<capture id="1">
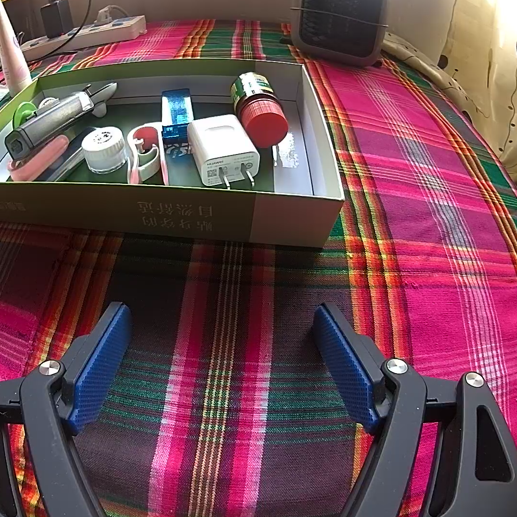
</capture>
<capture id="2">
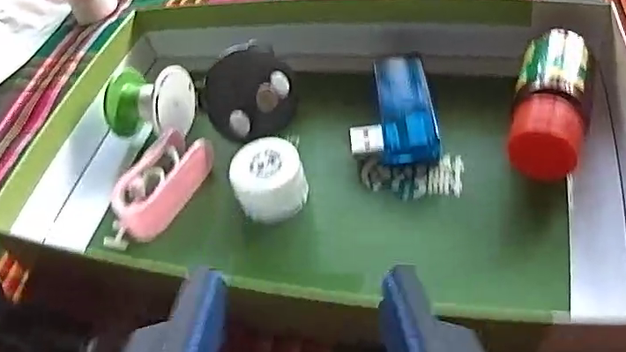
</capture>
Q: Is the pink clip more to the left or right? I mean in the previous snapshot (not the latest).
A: left
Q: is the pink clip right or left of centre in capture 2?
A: left
